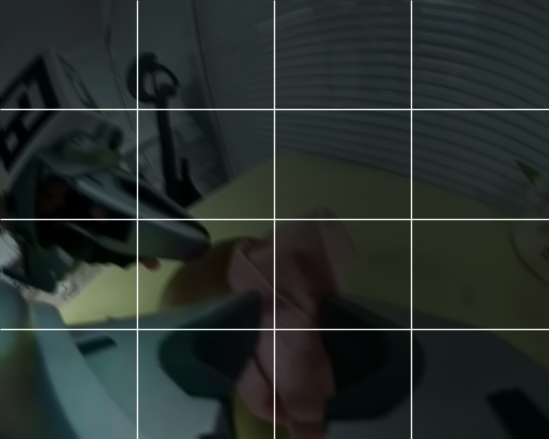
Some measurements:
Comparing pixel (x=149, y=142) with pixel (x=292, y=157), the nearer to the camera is pixel (x=292, y=157).
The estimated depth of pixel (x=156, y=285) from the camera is 20.9 cm.
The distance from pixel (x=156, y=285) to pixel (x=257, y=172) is 28.5 cm.
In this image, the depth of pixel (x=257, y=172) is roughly 37.4 cm.
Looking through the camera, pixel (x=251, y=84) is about 40.2 cm away.
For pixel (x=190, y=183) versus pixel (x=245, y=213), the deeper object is pixel (x=190, y=183).
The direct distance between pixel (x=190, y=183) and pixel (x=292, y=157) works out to 49.9 cm.
